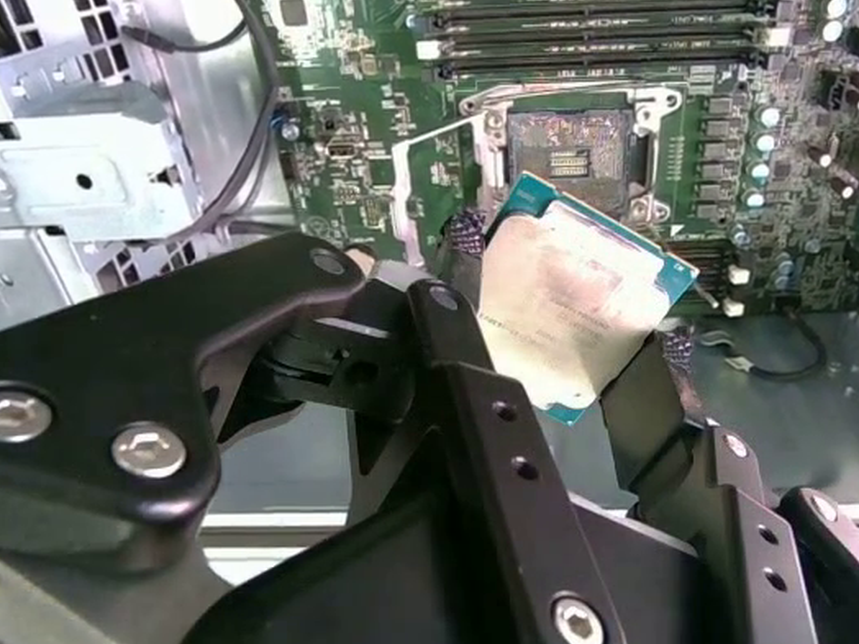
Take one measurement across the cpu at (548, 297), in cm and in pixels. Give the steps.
Real span ~ 4.1 cm
Opposite edges: (483, 259), (638, 350)
Span in the image = sqrt((638 - 483)**2 + (350 - 259)**2) = 180 px
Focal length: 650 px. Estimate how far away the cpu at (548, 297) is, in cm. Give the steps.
Depth = focal length * real span / span in the image = 650 * 4.1 / 180 = 14.8 cm
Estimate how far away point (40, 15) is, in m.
0.248
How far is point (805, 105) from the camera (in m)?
0.299
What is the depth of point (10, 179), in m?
0.245
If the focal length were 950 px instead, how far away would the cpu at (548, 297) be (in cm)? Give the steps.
Depth = focal length * real span / span in the image = 950 * 4.1 / 180 = 21.6 cm
